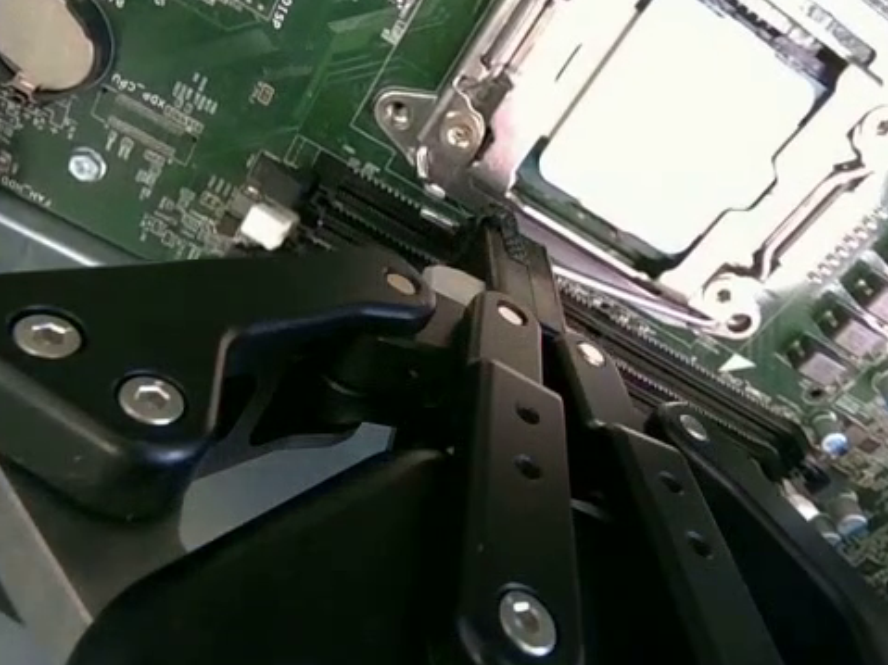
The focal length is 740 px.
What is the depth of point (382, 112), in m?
0.15
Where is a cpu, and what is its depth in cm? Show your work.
Position in the image: (683, 117)
Opposite edges: (614, 224), (751, 35)
Apparent size = √((751 - 614)² + (224 - 35)²) = 233 px
Actual size ≈ 4.4 cm
Depth = focal length × actual size / apparent size = 740 × 4.4 / 233 = 14.0 cm
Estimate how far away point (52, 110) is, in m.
0.16
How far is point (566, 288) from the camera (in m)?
0.17
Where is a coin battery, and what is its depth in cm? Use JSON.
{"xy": [45, 36], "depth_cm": 14.2}
